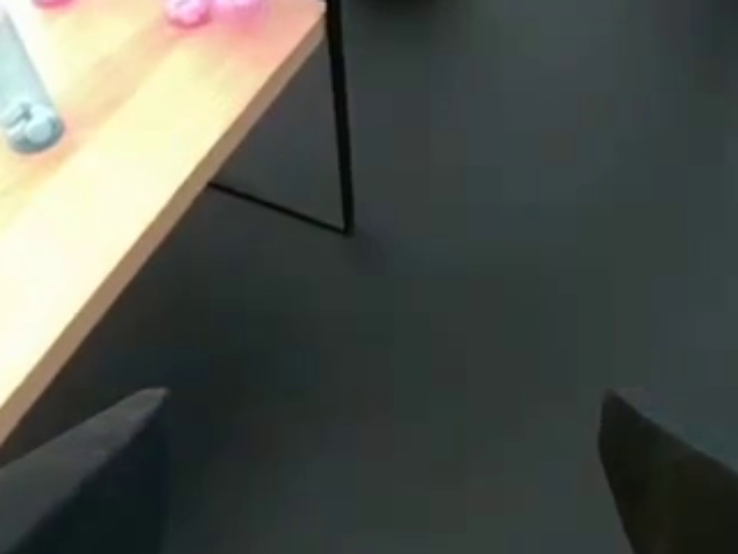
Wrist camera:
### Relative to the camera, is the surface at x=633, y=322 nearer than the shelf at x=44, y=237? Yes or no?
no

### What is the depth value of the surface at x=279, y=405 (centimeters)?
Looks like 37.4 centimeters.

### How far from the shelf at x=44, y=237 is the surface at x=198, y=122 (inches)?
Estimated: 2.9 inches.

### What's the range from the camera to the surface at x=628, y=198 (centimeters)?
Depth: 43.9 centimeters.

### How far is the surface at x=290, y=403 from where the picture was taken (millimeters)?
Depth: 375 millimeters.

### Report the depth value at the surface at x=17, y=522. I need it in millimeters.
Roughly 64 millimeters.

